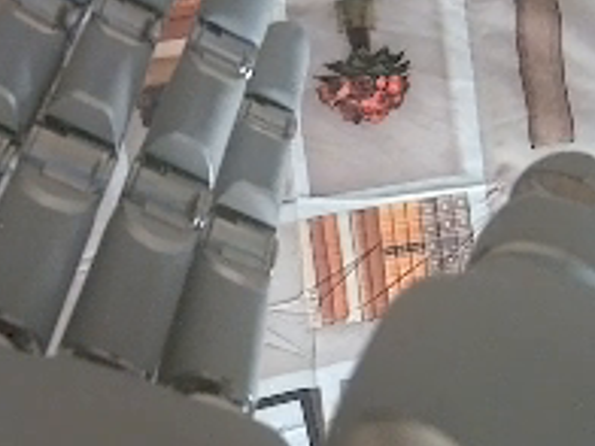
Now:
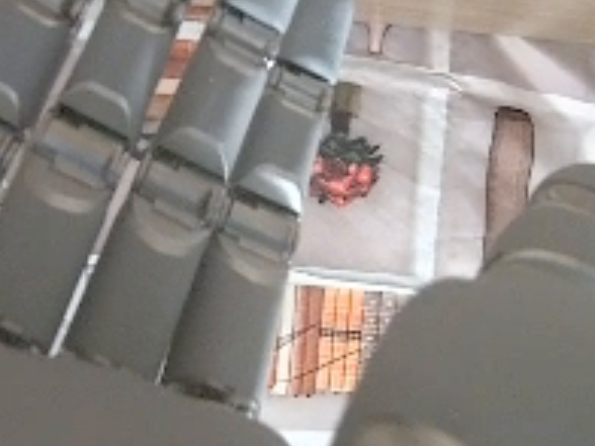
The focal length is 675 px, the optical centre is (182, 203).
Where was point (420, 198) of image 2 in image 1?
[455, 93]
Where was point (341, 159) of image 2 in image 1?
[367, 75]
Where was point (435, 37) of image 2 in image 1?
out of view
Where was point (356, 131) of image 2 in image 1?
[377, 44]
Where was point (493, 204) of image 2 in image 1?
[530, 81]
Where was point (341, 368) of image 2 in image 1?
[410, 282]
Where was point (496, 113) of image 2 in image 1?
out of view
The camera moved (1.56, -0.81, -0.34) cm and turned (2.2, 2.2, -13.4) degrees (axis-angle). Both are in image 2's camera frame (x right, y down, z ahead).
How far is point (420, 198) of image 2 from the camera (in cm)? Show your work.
Match in image 1: (455, 93)
Lens distortion: small, but non-square pixels can throw off triangulation
Estimated depth ~ 69.9 cm
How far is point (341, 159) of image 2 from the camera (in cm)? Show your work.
Match in image 1: (367, 75)
Lens distortion: small, but non-square pixels can throw off triangulation
Estimated depth ~ 67.9 cm
